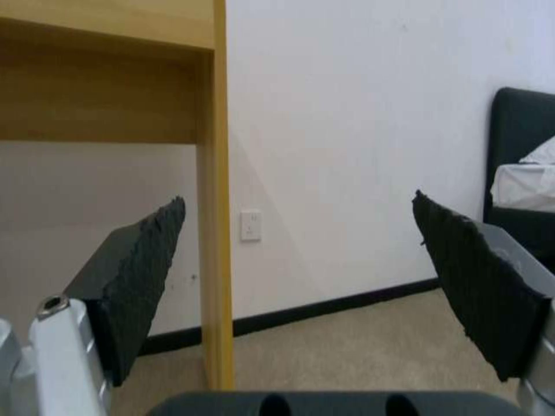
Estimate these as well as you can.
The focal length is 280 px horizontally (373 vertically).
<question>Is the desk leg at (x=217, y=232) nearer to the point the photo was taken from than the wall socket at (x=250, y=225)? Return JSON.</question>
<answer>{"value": true}</answer>
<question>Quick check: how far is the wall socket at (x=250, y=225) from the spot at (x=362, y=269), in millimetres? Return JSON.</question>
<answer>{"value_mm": 569}</answer>
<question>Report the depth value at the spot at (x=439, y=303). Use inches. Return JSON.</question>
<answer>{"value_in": 53.5}</answer>
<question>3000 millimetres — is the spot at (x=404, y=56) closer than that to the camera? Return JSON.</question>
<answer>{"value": true}</answer>
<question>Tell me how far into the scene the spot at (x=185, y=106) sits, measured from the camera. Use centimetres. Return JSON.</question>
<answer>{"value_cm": 91.9}</answer>
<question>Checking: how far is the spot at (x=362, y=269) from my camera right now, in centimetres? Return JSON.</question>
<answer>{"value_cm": 132.8}</answer>
